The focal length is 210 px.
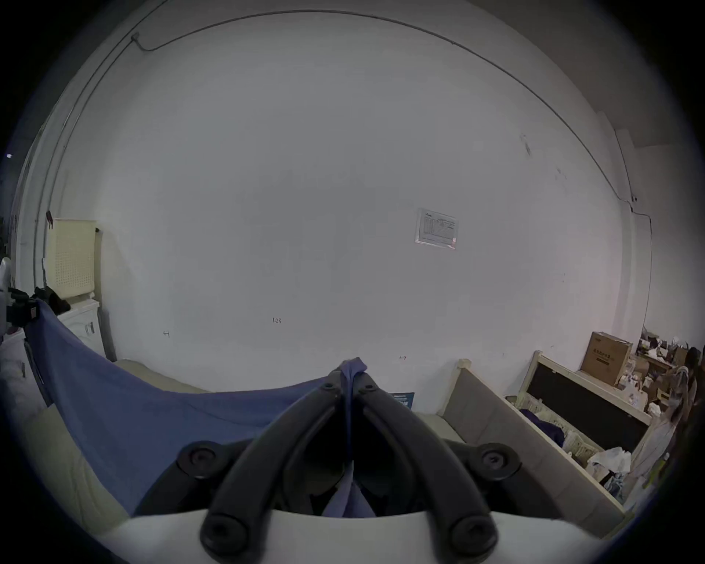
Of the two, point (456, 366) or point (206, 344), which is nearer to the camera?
point (206, 344)

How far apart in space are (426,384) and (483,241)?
0.830 meters

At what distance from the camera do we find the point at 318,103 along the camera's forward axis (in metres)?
0.747

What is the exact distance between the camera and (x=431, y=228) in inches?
35.48

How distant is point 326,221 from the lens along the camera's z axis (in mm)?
838

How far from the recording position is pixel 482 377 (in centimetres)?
107.4

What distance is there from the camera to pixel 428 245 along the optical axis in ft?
2.983

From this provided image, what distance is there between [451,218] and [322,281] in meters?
0.680

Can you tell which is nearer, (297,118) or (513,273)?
(297,118)

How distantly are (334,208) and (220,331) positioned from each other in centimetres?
76.2

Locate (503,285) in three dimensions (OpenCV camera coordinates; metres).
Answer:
(0.867, 0.017, 1.002)

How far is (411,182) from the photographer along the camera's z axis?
860mm

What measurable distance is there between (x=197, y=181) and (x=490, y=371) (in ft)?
6.417

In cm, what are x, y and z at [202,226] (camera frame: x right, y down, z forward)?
(-67.7, -25.1, 76.2)

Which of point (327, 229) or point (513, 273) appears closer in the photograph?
point (327, 229)

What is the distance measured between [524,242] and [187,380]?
7.015 ft

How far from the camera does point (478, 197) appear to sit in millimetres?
913

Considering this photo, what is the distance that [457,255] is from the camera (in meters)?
0.936

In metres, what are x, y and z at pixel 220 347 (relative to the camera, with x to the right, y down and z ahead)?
(-0.632, 0.310, 0.843)

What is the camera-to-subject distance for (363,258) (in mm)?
878

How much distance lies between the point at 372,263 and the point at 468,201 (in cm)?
60.9
